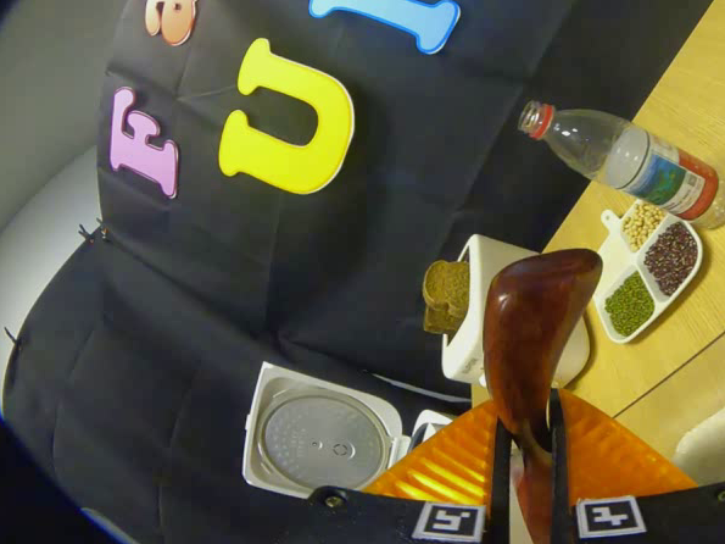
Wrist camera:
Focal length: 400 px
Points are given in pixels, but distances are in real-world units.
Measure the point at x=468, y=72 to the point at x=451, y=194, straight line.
290 mm

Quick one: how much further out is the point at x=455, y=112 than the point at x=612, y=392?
310 mm

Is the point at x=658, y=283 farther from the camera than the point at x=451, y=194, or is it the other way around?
the point at x=451, y=194

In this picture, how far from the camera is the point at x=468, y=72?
622 mm

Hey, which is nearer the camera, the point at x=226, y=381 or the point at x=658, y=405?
the point at x=658, y=405

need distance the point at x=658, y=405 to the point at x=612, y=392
88 mm

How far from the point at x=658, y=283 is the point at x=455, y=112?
531 mm

